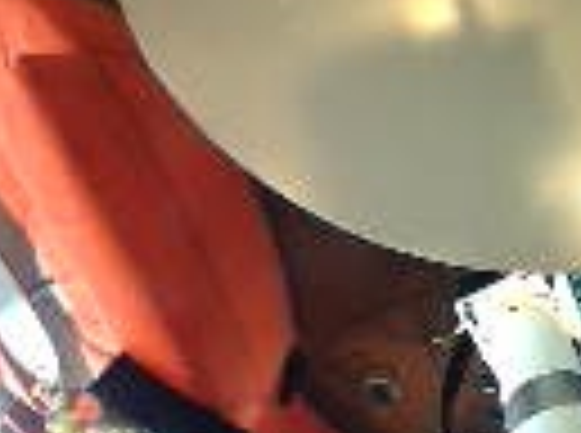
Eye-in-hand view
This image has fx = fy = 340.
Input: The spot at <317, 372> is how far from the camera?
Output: about 142.2 cm
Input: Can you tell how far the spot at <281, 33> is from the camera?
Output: about 27.3 cm
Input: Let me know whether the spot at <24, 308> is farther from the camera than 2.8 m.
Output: no
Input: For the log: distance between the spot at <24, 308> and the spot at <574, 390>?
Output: about 192.8 cm
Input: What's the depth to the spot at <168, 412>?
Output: about 68.7 cm
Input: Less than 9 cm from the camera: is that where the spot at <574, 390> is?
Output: no
